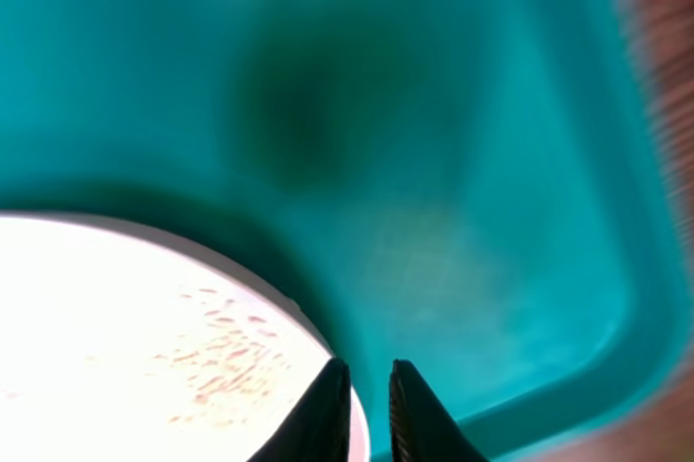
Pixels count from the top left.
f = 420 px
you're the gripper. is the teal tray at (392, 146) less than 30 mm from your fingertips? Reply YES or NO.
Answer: NO.
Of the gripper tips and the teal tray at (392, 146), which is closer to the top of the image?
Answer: The teal tray at (392, 146).
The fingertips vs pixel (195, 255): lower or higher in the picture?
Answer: Lower.
